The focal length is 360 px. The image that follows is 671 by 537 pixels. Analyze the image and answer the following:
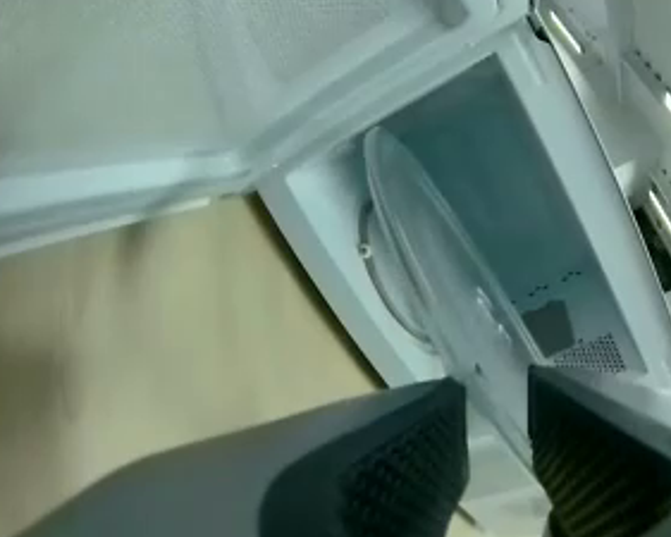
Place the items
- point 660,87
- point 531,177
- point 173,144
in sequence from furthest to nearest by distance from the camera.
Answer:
point 660,87 → point 531,177 → point 173,144

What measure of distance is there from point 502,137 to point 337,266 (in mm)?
303

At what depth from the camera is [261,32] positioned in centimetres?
11.8

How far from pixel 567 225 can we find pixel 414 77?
371 millimetres

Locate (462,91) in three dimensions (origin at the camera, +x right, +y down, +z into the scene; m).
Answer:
(0.141, -0.215, 0.385)

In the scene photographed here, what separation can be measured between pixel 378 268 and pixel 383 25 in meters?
0.233

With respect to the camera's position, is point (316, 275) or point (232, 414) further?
point (316, 275)

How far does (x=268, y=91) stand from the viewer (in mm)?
166

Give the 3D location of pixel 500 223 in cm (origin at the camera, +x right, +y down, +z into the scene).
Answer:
(23.0, -6.1, 47.7)

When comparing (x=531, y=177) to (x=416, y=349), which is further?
(x=531, y=177)

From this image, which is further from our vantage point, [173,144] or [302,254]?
[302,254]

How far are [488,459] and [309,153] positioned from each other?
315 mm

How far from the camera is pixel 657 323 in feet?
0.637

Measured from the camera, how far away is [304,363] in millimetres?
295

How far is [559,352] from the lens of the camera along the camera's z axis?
1.060 feet

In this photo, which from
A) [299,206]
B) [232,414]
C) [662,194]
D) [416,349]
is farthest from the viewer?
[662,194]

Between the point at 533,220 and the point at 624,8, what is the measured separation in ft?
14.253

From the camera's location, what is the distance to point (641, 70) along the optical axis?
2.787 metres

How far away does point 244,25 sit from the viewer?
0.110m

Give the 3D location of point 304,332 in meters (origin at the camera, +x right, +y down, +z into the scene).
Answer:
(-0.025, 0.051, 0.308)

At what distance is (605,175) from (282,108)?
0.644 feet

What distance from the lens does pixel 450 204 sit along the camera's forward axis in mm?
495

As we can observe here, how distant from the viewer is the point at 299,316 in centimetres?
31.1
